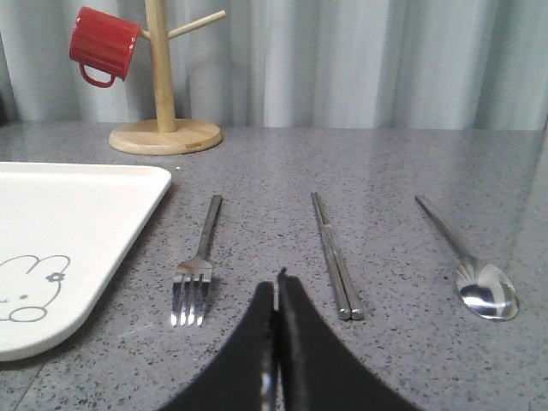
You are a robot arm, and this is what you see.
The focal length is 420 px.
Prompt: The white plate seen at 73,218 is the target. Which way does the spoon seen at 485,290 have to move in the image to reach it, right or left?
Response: left

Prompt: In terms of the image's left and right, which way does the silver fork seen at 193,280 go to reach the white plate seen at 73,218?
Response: left

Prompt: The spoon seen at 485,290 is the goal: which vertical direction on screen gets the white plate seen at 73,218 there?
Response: down

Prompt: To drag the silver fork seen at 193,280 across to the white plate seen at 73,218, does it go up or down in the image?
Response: up

